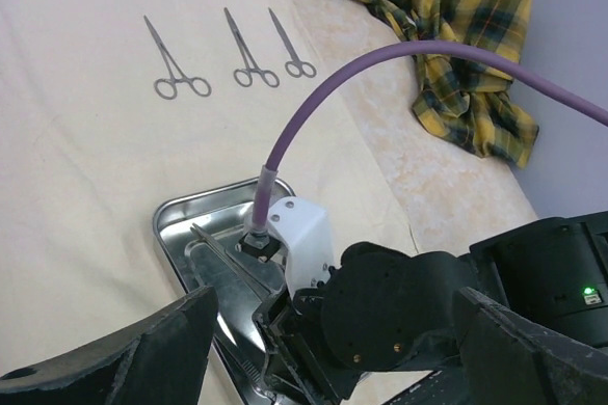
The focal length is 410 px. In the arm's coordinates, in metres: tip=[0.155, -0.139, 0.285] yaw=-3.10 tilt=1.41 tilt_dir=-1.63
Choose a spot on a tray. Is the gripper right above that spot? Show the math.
Tray: at (219, 209)
Spot straight below the gripper: (191, 399)
Offset right in the picture ≈ -0.004 m
Offset up in the picture ≈ 0.195 m
Picture right, in the arm's axes = (cos(yaw), sin(yaw)) = (cos(-3.10), sin(-3.10)) = (-0.999, -0.042)
Picture up, in the arm's axes = (-sin(yaw), cos(yaw)) = (0.042, -0.999)
Move = offset right * picture right + offset up * picture up = -0.004 * (-0.999, -0.042) + 0.195 * (0.042, -0.999) = (0.012, -0.195) m
Goal = tip + move = (0.155, -0.139) + (0.012, -0.195) = (0.167, -0.334) m
Length of the move = sqrt(0.012^2 + (-0.195)^2) = 0.195 m
Lined up (within 0.02 m)? 0.195 >= 0.02, so no
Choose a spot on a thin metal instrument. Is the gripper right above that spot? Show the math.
Thin metal instrument: at (172, 81)
Spot straight below the gripper: (191, 399)
Offset right in the picture ≈ -0.085 m
Offset up in the picture ≈ 0.354 m
Picture right, in the arm's axes = (cos(yaw), sin(yaw)) = (cos(-3.10), sin(-3.10)) = (-0.999, -0.042)
Picture up, in the arm's axes = (-sin(yaw), cos(yaw)) = (0.042, -0.999)
Move = offset right * picture right + offset up * picture up = -0.085 * (-0.999, -0.042) + 0.354 * (0.042, -0.999) = (0.100, -0.350) m
Goal = tip + move = (0.155, -0.139) + (0.100, -0.350) = (0.255, -0.489) m
Length of the move = sqrt(0.100^2 + (-0.350)^2) = 0.364 m
Lined up (within 0.02 m)? 0.364 >= 0.02, so no
